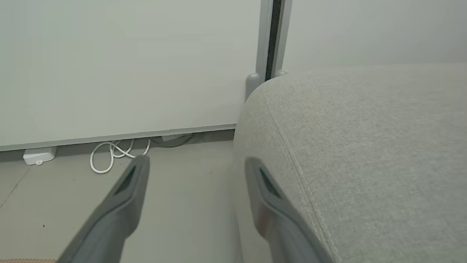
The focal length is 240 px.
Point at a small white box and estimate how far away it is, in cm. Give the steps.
Pixel: (38, 155)
Endpoints: (23, 158), (54, 154)
Apparent size = sqrt((54 - 23)**2 + (158 - 154)**2) = 31 px
True size ~ 9.8 cm
Distance = focal length * true size / apparent size = 240 * 9.8 / 31 = 75.9 cm
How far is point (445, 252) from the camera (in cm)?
14.6
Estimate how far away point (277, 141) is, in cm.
28.9
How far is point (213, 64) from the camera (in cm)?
64.9
